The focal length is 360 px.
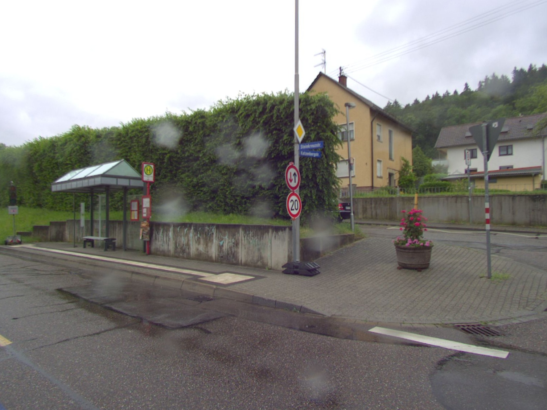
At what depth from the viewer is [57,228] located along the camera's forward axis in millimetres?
17547

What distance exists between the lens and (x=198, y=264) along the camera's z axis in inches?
390

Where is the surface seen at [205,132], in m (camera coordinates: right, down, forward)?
(-2.47, -2.56, 13.15)

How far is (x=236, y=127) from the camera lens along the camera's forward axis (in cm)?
1214

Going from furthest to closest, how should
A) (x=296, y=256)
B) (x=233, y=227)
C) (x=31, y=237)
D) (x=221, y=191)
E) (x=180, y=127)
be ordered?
(x=31, y=237), (x=180, y=127), (x=221, y=191), (x=233, y=227), (x=296, y=256)

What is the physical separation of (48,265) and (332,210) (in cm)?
886

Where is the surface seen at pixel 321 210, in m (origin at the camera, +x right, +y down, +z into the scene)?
(1.40, 0.15, 10.62)

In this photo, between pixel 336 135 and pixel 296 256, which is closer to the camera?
pixel 296 256

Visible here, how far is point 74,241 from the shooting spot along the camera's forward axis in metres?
14.6

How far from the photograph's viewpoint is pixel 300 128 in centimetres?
1032

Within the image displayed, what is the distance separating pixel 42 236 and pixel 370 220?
16.3 m

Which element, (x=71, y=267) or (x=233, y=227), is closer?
(x=233, y=227)

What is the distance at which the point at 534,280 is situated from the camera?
255 inches

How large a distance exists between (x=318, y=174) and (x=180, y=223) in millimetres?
4405

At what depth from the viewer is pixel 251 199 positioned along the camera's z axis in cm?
1294

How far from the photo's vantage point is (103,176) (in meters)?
11.5

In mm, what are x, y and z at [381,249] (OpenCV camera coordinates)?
(2929, 1169, 9929)

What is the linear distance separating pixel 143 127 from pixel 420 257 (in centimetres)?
1210

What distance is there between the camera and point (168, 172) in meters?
15.3

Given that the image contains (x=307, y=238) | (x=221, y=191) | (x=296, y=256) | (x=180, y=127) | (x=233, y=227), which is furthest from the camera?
(x=180, y=127)

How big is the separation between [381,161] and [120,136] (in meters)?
19.7

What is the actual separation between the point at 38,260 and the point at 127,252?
9.87 ft

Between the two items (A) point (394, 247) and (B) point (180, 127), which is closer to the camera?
(A) point (394, 247)
